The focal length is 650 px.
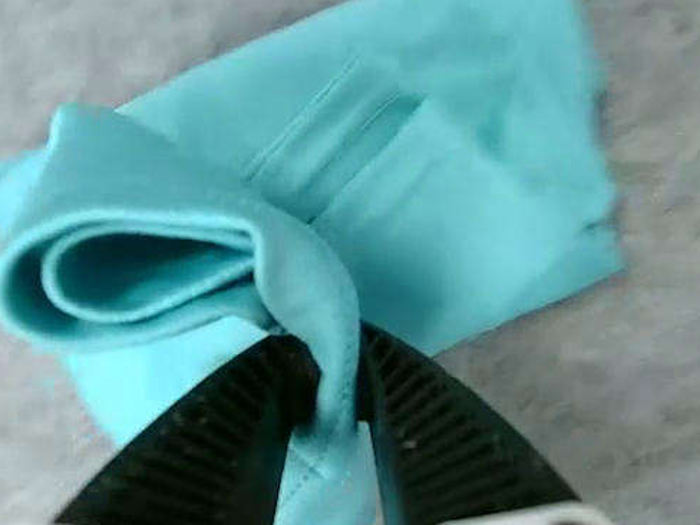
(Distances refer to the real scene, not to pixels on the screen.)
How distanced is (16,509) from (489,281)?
193mm

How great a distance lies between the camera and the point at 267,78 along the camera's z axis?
179mm

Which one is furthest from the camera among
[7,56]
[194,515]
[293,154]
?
[7,56]

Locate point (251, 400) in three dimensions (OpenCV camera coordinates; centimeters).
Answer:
(-1.6, 2.2, 10.7)

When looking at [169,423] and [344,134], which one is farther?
[344,134]

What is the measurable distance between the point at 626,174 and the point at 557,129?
0.049 metres

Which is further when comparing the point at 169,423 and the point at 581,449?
the point at 581,449

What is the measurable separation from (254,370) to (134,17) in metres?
0.148

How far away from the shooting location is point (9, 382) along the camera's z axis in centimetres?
23.7

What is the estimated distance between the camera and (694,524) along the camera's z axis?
0.841 ft

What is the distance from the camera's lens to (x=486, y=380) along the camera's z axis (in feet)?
0.792

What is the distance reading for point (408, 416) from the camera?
10.1 cm

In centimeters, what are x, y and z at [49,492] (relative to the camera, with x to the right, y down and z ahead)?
(-11.0, 8.4, 24.6)

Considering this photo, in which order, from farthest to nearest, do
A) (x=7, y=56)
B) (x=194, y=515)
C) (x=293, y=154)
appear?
1. (x=7, y=56)
2. (x=293, y=154)
3. (x=194, y=515)

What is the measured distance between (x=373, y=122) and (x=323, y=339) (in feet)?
0.251

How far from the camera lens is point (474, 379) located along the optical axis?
241 millimetres

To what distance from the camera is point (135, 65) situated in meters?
0.215

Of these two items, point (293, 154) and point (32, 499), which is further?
point (32, 499)

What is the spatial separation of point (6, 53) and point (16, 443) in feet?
0.450

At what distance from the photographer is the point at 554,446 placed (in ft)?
0.813

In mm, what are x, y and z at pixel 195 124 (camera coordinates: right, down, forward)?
(-43, -38, 179)

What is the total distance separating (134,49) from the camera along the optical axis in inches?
8.44

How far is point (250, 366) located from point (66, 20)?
0.511 ft
